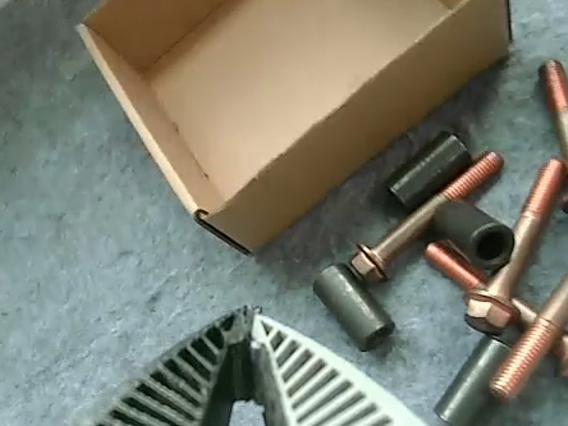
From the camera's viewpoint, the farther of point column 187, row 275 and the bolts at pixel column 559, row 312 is point column 187, row 275.
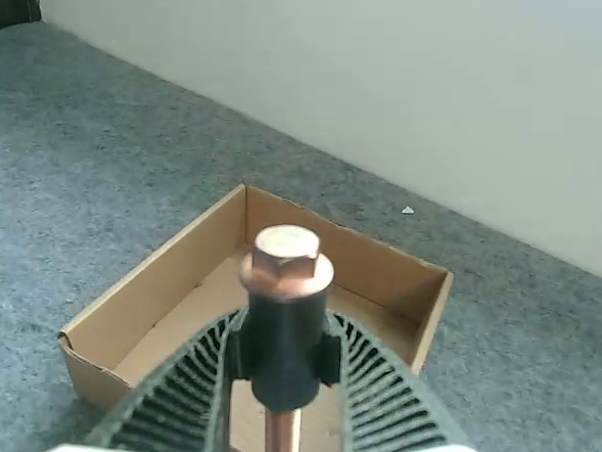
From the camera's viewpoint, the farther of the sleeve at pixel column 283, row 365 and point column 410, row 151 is point column 410, row 151.
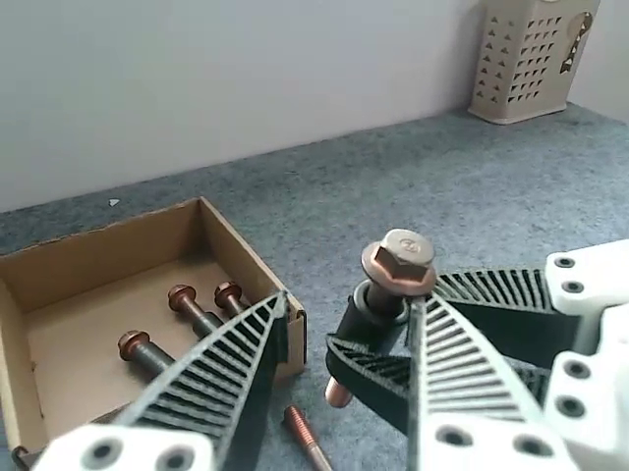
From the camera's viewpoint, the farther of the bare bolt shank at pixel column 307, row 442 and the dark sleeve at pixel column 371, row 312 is the bare bolt shank.
